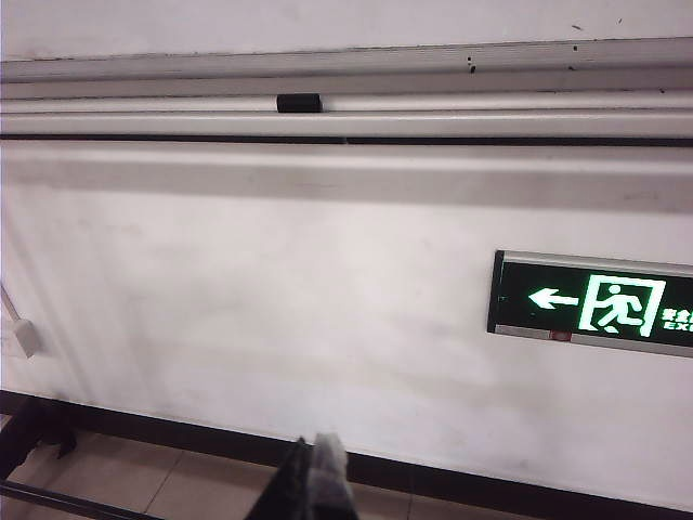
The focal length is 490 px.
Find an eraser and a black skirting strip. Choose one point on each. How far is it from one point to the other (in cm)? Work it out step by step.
Eraser: at (300, 103), depth ≈ 38.6 cm
Black skirting strip: at (455, 477), depth ≈ 112.4 cm
Difference in the image plane ≈ 67.6 cm
Depth difference = 112.4 − 38.6 = 73.8 cm
Distance = √(difference in the image plane² + depth difference²) = √(67.6² + 73.8²) = 100.1 cm
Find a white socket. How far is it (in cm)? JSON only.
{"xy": [20, 339], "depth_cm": 119.7}
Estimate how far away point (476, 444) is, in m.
1.064
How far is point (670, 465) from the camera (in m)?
0.968
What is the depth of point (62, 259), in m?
1.059
